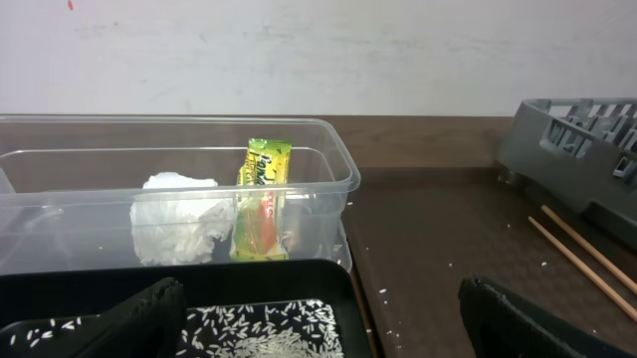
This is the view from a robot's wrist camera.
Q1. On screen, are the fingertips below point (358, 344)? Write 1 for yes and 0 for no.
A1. 0

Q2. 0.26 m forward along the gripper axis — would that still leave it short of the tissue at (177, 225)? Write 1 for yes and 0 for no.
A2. 0

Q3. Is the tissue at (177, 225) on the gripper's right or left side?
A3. left

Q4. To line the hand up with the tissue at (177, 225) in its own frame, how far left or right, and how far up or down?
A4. left by 0.106 m; down by 0.063 m

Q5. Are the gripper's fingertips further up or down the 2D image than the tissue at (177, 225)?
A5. down

